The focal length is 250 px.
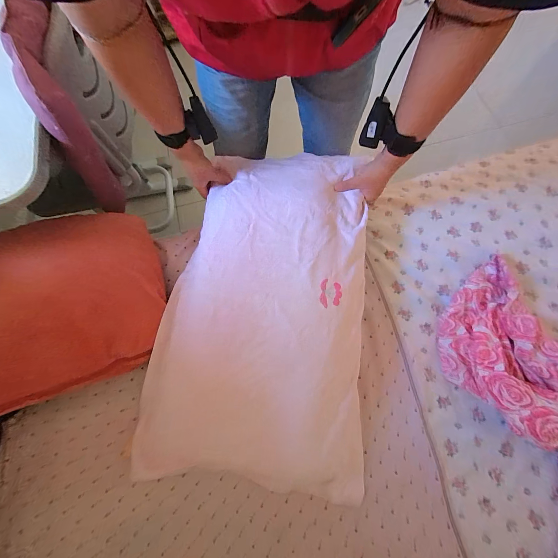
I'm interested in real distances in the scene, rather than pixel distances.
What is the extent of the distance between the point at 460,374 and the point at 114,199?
85.6cm

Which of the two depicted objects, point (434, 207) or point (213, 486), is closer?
point (213, 486)

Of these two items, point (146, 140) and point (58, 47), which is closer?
point (58, 47)

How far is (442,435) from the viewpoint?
0.468 m

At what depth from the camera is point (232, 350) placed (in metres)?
0.430

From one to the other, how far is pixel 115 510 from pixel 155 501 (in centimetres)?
6.9

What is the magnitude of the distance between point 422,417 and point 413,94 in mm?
538

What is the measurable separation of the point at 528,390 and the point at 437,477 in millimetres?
217

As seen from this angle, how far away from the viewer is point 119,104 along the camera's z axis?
630 millimetres

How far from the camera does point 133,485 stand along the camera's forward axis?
45.9 centimetres

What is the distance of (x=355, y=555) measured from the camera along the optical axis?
1.385ft

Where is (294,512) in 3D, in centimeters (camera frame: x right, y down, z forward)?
(2.8, 41.8, 45.0)

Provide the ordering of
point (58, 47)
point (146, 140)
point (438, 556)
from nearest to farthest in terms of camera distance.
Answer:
point (438, 556), point (58, 47), point (146, 140)

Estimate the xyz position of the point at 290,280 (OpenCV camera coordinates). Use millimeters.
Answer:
(21, 2, 448)

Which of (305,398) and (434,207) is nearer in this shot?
(305,398)

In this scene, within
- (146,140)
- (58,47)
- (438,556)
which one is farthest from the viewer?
(146,140)

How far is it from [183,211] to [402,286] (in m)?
0.977

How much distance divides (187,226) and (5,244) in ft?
2.151

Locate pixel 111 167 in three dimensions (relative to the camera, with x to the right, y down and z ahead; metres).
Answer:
(-0.407, -0.269, 0.609)

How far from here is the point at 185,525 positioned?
1.473 feet

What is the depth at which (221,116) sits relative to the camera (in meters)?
0.573

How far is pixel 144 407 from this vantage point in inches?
17.79

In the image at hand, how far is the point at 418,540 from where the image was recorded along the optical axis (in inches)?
16.59
